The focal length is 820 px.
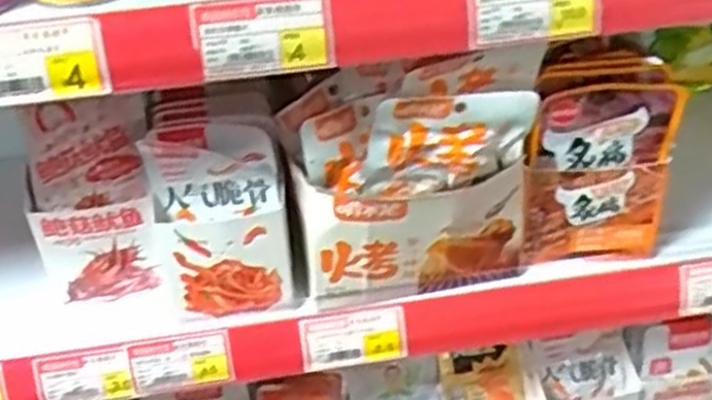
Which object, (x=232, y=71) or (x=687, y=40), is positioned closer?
(x=232, y=71)

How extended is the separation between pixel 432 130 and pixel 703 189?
0.345 m

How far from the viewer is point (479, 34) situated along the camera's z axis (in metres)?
0.453

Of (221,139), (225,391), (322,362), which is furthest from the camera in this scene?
(225,391)

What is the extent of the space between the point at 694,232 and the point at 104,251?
1.469 feet

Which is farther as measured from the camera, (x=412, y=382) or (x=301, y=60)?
(x=412, y=382)

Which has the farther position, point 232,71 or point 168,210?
point 168,210

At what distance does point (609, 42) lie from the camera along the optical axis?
2.072 ft

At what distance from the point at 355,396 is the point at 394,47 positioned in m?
0.393

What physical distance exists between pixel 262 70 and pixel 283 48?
0.054 ft

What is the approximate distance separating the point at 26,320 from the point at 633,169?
1.495ft

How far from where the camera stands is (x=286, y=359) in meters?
0.591

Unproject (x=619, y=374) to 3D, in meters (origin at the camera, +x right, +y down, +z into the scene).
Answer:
(0.241, 0.160, 0.753)

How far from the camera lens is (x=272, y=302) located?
58.8 cm

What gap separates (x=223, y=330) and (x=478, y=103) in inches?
9.82

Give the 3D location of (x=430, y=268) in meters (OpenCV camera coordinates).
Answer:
(0.053, 0.049, 0.585)

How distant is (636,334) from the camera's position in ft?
2.370

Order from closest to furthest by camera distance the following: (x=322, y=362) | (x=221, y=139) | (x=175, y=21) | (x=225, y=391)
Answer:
(x=175, y=21)
(x=221, y=139)
(x=322, y=362)
(x=225, y=391)

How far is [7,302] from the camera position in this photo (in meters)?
0.609

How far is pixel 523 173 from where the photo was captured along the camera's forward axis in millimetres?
572

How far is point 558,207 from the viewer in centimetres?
59.3

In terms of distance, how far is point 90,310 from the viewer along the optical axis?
61.0cm

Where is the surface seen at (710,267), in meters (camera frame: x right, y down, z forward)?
(0.265, 0.051, 0.620)
